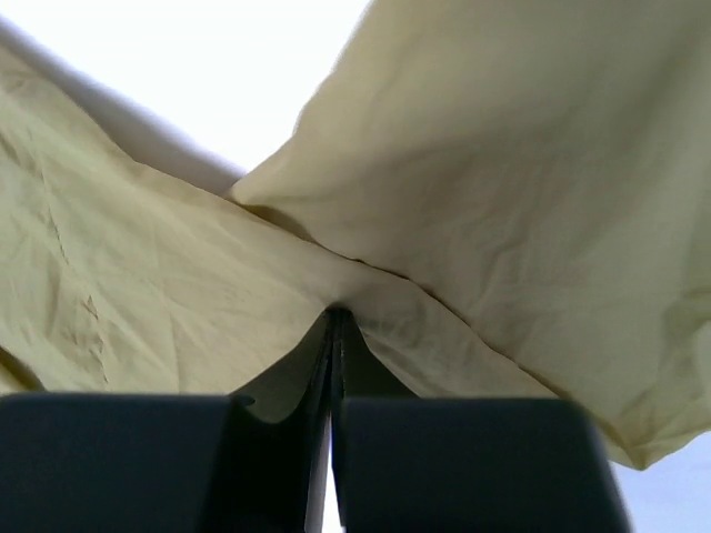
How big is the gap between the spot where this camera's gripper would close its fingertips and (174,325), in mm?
63

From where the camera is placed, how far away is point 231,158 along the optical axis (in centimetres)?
12.0

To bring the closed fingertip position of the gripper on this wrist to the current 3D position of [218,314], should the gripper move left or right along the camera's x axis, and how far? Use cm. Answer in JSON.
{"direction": "left", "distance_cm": 4.3}

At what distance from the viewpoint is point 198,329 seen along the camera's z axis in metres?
0.16

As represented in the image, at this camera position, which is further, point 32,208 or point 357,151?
point 32,208

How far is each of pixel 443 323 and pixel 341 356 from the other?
0.04m

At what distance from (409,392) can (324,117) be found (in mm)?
69

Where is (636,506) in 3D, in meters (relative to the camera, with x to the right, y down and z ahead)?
(0.109, 0.091, 0.168)

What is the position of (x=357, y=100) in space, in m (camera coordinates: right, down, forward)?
(0.000, -0.042, 0.105)

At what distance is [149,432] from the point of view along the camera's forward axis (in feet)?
0.10

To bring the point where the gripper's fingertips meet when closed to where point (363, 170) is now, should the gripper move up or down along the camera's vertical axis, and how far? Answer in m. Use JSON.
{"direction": "up", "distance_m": 0.043}

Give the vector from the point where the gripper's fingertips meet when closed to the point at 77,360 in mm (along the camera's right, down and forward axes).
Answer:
(-114, 21, 37)

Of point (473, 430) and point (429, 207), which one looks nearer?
point (473, 430)

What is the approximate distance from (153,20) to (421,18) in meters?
0.06

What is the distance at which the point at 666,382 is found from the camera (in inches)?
5.03

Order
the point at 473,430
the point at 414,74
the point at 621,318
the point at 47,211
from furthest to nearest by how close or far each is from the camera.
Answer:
the point at 47,211
the point at 621,318
the point at 414,74
the point at 473,430

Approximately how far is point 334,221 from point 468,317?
1.95 inches

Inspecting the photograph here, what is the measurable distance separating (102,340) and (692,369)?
209 mm

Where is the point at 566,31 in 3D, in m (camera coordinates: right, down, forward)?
(0.043, -0.050, 0.089)

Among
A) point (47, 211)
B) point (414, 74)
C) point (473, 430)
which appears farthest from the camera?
point (47, 211)

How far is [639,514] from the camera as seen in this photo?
0.559ft

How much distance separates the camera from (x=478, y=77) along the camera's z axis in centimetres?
9.6

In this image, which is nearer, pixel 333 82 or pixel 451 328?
pixel 333 82

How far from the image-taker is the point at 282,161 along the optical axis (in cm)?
11.7

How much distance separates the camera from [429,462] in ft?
0.10

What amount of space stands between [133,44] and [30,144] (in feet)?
0.18

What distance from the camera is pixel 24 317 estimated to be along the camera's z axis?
0.18 m
